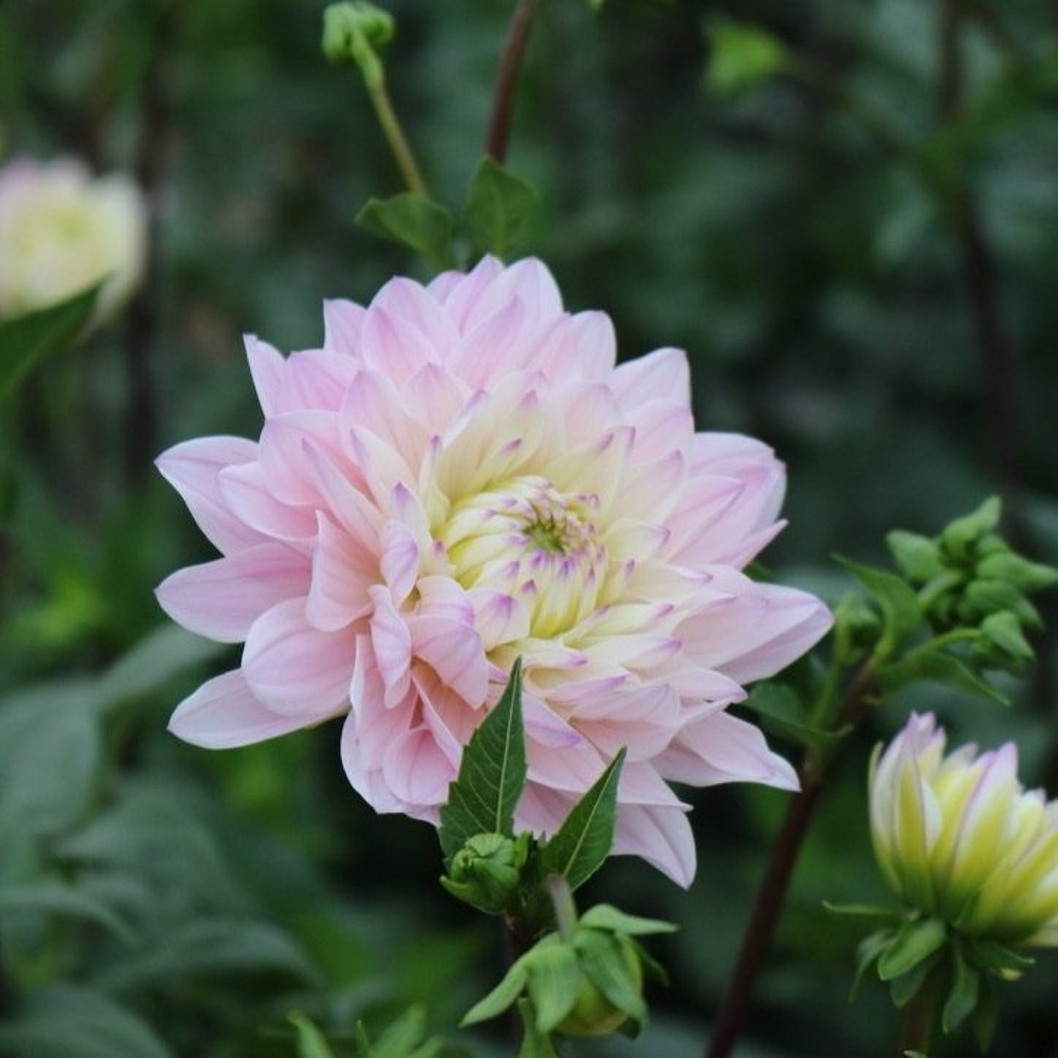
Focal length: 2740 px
How wide is the dahlia bloom at pixel (491, 556) where the fingers would close on it? ~12 centimeters
How far are the dahlia bloom at pixel (491, 556) and the pink petal at pixel (231, 716) from each other? ~6 centimeters
Which is further off, the dahlia bloom at pixel (491, 556) or the green stem at pixel (393, 130)? The green stem
please estimate depth for the pink petal at pixel (231, 716) ~49 centimeters
Please, the length of the green leaf at pixel (488, 775)? ~4 centimeters
How distant is the flower center disc at pixel (529, 550) from the green stem at pixel (393, 130)? ~13 centimeters
